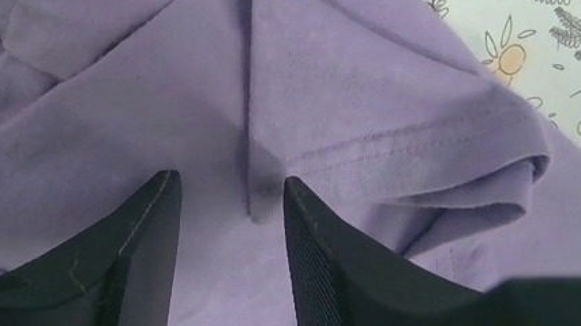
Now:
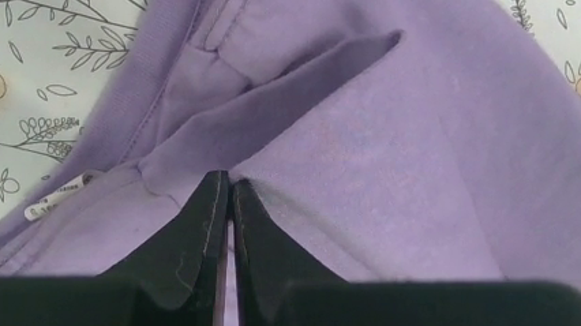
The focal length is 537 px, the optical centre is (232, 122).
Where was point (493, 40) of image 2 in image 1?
[395, 8]
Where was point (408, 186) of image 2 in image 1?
hidden
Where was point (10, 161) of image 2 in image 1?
out of view
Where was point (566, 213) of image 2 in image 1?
hidden
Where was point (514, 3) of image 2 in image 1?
out of view
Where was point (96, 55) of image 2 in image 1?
out of view
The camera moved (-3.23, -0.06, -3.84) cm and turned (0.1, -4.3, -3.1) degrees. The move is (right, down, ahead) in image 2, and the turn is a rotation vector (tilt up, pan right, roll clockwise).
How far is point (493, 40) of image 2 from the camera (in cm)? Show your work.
In image 1: (395, 8)
Lens distortion: small
Corrected for the turn = (395, 8) rotated by (-0.1, 4.3, 3.1) degrees = (446, 16)
Shift in x = 446 − 493 = -47 px
Pixels from centre = 446 − 232 = 214 px
Depth = (focal length × move right − pixels from centre × move ahead) / shift = (537 × (-3.23) − 214 × (-3.84)) / (-47) = (-1734.51 − (-821.76)) / (-47) = -912.75 / (-47) = 19.4 cm
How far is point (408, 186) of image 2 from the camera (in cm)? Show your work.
In image 1: hidden, so can't triangulate
Estimated depth ≈ 20.2 cm
